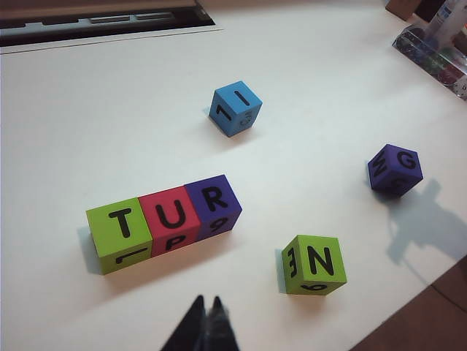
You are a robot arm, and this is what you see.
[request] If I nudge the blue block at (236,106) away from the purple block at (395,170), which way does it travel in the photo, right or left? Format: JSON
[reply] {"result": "left"}
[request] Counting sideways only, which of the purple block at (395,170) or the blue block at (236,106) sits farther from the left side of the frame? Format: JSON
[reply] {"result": "the purple block"}
